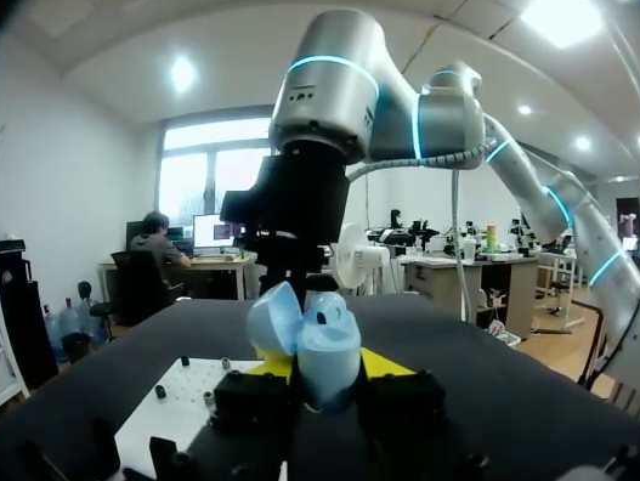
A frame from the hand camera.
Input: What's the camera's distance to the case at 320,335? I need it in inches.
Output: 3.6 inches
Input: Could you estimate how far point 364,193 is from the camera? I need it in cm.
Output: 275.1 centimetres
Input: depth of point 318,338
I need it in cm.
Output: 9.0 centimetres
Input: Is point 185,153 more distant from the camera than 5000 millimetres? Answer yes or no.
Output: no
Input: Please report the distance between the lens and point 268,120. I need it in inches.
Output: 112.2 inches
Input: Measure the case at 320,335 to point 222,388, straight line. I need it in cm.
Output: 4.1 centimetres
